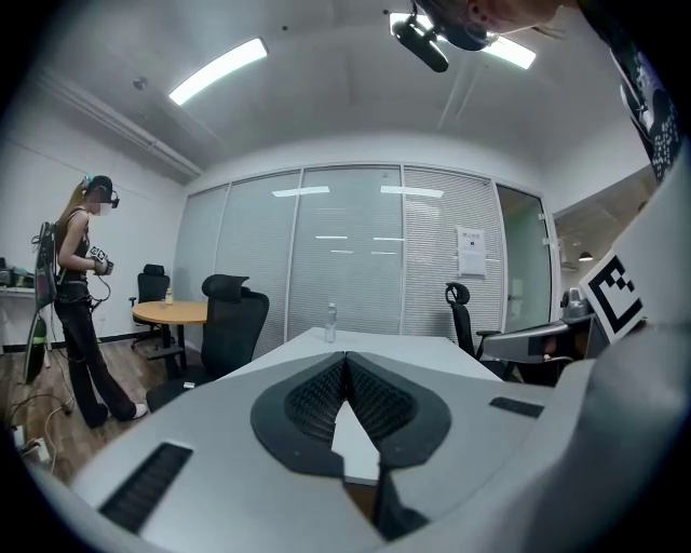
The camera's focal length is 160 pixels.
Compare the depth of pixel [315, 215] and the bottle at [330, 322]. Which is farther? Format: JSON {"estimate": "pixel [315, 215]"}
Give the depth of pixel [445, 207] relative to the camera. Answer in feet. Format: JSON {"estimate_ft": 4.6}
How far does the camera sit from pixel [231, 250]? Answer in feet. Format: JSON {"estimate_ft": 5.6}
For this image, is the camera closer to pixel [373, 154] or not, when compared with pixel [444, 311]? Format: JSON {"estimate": false}
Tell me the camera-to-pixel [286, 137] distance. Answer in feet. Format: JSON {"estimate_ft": 5.8}
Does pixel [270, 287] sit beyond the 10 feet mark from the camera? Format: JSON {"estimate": false}
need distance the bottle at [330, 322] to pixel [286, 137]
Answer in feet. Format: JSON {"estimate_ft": 7.9}
